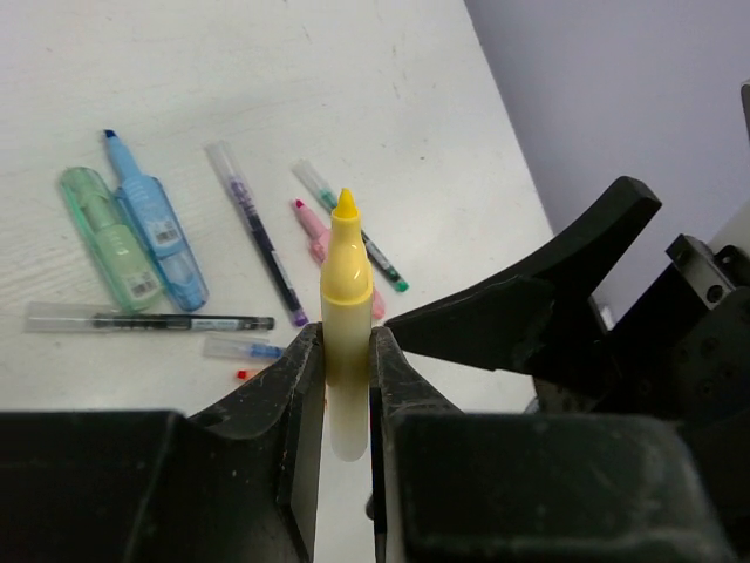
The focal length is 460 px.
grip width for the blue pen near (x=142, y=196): 2.4 centimetres
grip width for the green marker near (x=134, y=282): 2.3 centimetres
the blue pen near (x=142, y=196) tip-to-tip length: 11.6 centimetres
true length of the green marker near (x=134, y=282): 8.6 centimetres
